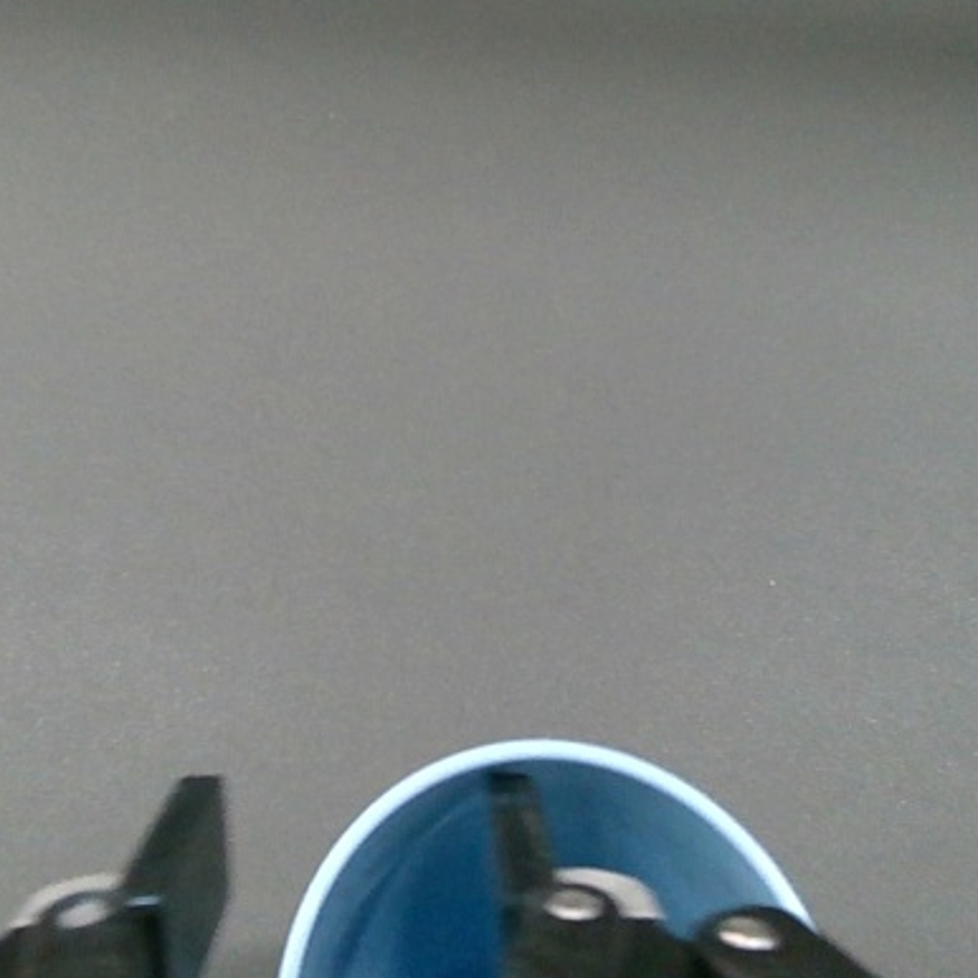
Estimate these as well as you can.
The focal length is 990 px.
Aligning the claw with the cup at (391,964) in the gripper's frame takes 0.005 m to the right and 0.029 m down.
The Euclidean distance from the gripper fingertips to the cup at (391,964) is 0.037 m.
